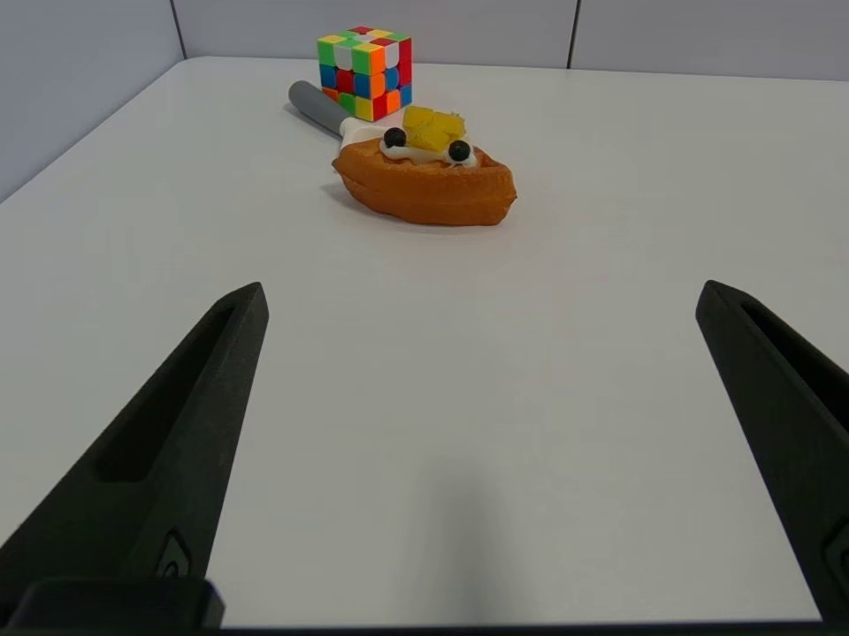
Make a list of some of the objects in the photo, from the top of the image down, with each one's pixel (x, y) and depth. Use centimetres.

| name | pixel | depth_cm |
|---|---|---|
| rubik's cube | [368, 71] | 44.4 |
| gray handled spatula | [311, 102] | 45.7 |

